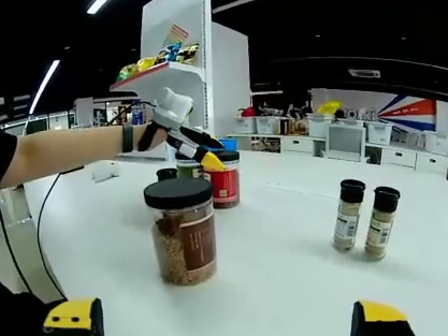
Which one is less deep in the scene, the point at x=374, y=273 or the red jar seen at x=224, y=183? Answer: point at x=374, y=273
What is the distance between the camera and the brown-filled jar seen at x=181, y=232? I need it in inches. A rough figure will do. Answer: 10
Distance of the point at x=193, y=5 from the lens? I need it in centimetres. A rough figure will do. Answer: 127
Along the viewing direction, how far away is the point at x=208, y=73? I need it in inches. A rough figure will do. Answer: 53
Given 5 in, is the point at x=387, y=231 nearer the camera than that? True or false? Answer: False.
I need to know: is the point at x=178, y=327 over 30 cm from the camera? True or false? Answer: False.
